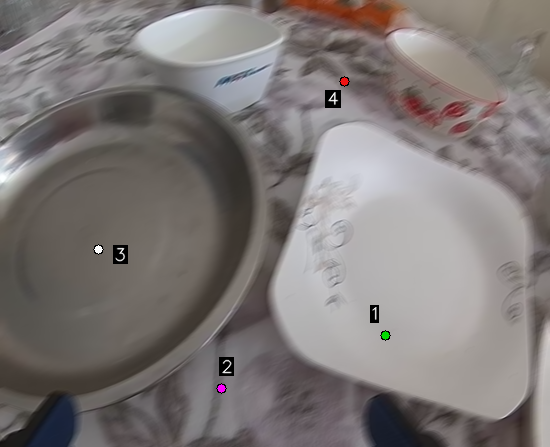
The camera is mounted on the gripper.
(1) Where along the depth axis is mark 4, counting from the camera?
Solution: Close to 12.4 inches.
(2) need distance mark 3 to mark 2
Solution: It comes to 4.7 inches.
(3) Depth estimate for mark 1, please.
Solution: Its depth is about 7.0 inches.
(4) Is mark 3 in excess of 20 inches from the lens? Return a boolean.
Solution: False
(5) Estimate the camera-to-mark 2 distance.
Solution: 6.3 inches or so.
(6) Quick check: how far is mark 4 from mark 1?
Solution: It comes to 9.6 inches.
